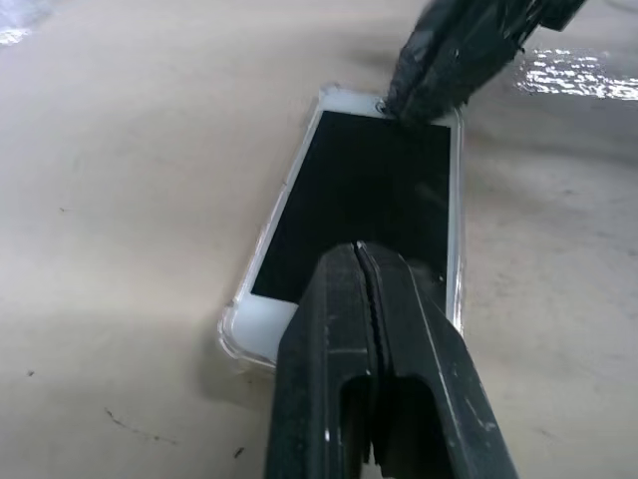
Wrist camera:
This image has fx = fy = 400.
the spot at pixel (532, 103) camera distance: 0.157 metres
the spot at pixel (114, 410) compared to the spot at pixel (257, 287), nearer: the spot at pixel (114, 410)
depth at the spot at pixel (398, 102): 0.144 metres
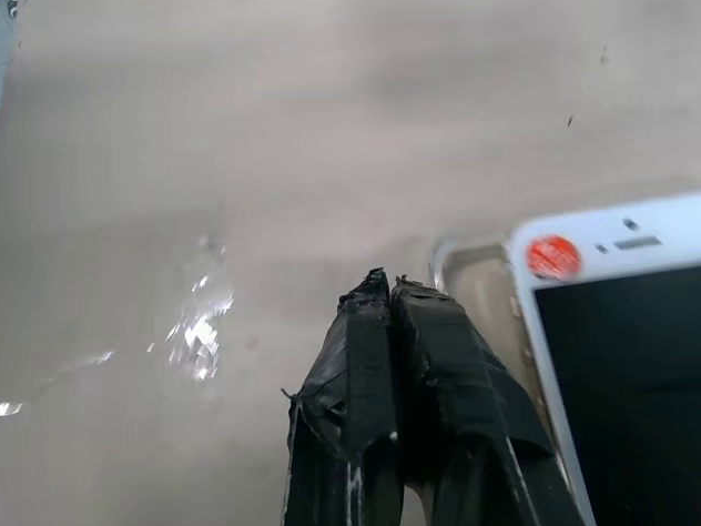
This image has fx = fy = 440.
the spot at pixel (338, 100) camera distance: 0.131 metres
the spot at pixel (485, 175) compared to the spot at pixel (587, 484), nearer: the spot at pixel (587, 484)
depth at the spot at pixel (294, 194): 0.121 metres
